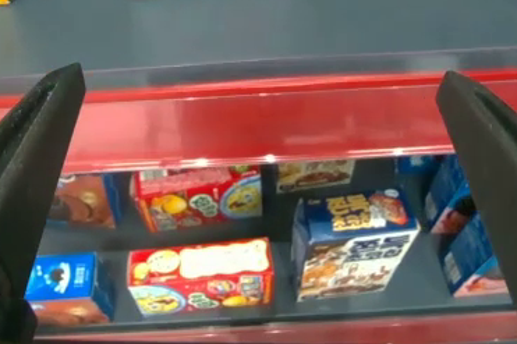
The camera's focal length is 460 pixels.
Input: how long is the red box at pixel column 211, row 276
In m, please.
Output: approximately 0.156 meters
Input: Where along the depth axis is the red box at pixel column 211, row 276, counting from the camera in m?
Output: approximately 0.489 meters
